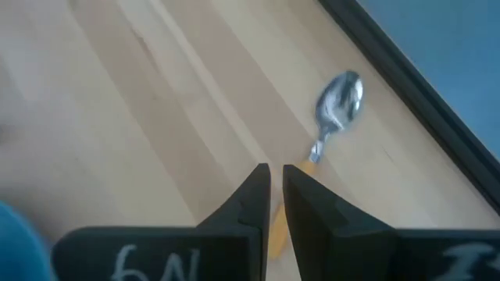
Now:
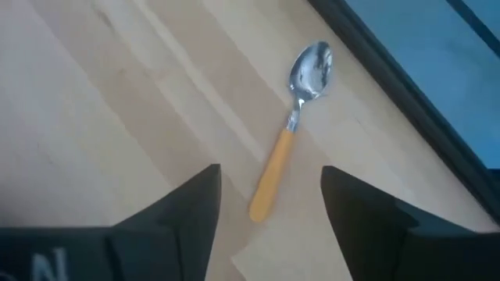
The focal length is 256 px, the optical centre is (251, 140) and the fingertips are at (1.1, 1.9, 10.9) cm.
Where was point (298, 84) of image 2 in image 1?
[324, 115]
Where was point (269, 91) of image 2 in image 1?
[293, 120]
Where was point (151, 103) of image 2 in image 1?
[177, 127]
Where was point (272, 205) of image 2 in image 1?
[284, 245]
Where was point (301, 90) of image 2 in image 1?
[326, 121]
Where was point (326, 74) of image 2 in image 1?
[353, 110]
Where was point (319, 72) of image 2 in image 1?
[346, 106]
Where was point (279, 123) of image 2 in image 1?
[301, 153]
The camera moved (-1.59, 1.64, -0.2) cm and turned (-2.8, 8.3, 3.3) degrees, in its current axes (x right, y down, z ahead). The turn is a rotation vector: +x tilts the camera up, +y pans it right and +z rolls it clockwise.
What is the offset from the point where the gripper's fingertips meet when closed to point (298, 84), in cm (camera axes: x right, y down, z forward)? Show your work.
Match in image 1: (324, 115)
Lens distortion: small
With the camera's turn undone = (324, 115) rotated by (2.8, -8.3, -3.3) degrees = (284, 100)
Shift in y = 100 - 84 = 16 px
Pixels from centre = 100 - 140 = -40 px
Depth = (focal length * move down - pixels from centre * move ahead) / shift = (256 * 1.64 - (-40) * (-0.2)) / 16 = (419.84 - 8) / 16 = 411.84 / 16 = 25.7 cm
Right of the camera = (x - centre x) * depth / focal length = (298 - 251) * 25.7 / 256 = 4.7 cm
Down from the camera = (y - centre y) * depth / focal length = (84 - 140) * 25.7 / 256 = -5.6 cm
From the fingertips = (right, down, depth) - fingertips = (4.7, -5.6, 25.7) - (1.1, 1.9, 10.9) = (3.6, -7.5, 14.8) cm
Would closing now pinch that exact spot? no
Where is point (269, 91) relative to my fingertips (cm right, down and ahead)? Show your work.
Match in image 1: (293, 120)
Lens distortion: small
With the camera's turn undone = (293, 120) rotated by (2.8, -8.3, -3.3) degrees = (254, 106)
Shift in x = 254 - 269 = -15 px
Pixels from centre = 254 - 251 = 3 px
Depth = (focal length * move right - pixels from centre * move ahead) / shift = (256 * (-1.59) - 3 * (-0.2)) / (-15) = (-407.04 - (-0.6)) / (-15) = -406.44 / (-15) = 27.1 cm
Right of the camera = (x - centre x) * depth / focal length = (269 - 251) * 27.1 / 256 = 1.9 cm
Down from the camera = (y - centre y) * depth / focal length = (91 - 140) * 27.1 / 256 = -5.2 cm
From the fingertips = (right, down, depth) - fingertips = (1.9, -5.2, 27.1) - (1.1, 1.9, 10.9) = (0.8, -7.1, 16.2) cm
Would closing now pinch that exact spot? no
